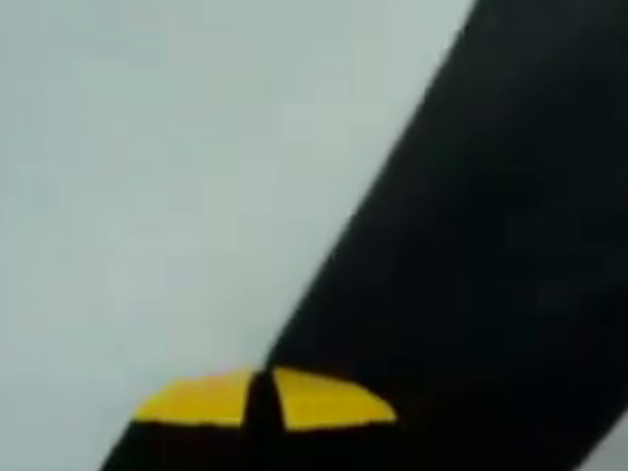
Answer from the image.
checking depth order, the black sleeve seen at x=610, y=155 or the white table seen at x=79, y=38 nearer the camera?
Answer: black sleeve
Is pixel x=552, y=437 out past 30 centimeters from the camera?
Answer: no
